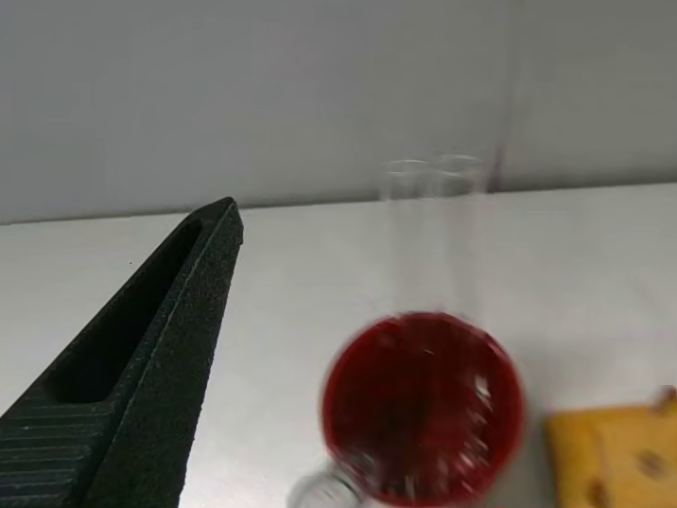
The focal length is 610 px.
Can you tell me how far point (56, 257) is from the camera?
1.411 feet

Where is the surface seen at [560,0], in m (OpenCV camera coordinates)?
(0.111, -0.127, 0.289)

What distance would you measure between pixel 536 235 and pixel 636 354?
97 mm

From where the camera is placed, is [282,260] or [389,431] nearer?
[389,431]

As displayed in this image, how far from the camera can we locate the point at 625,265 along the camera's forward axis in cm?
36.2

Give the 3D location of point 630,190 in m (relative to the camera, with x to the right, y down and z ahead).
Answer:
(0.199, -0.043, 0.392)

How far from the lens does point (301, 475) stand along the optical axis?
32.8 cm

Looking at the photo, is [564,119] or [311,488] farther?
[564,119]

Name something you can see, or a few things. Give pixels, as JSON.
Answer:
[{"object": "empty clear glass tube", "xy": [456, 232]}]

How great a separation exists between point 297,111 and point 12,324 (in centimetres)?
22.0

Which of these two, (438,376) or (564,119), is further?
(564,119)

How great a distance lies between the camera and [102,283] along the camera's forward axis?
0.41 meters

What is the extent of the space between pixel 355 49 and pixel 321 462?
218mm

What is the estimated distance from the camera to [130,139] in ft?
1.25

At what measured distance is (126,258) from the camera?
421 millimetres

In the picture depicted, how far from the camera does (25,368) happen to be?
1.273 feet

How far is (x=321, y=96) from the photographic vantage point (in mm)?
348

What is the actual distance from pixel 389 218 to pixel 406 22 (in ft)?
0.46
